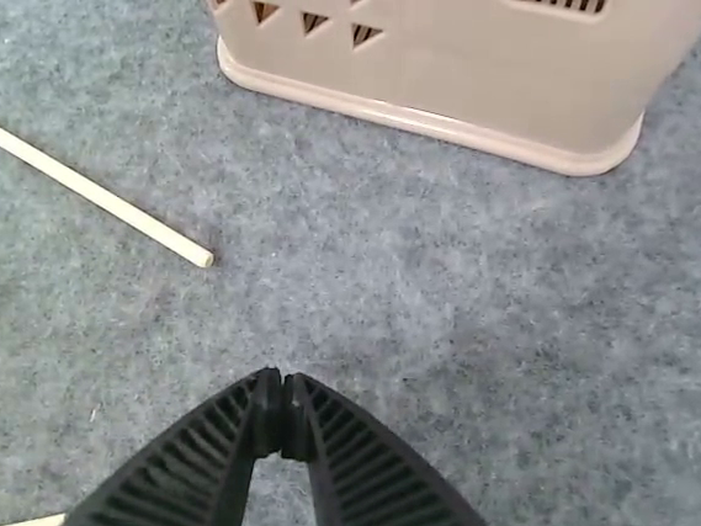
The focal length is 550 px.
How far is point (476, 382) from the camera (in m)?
0.157
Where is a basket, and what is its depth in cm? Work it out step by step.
Position in the image: (439, 75)
Opposite edges: (244, 88), (658, 88)
Apparent size = 658 - 244 = 414 px
True size ≈ 12.8 cm
Distance from the camera = focal length · true size / apparent size = 550 · 12.8 / 414 = 17.0 cm
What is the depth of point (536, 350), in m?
0.159
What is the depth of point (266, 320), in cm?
16.9
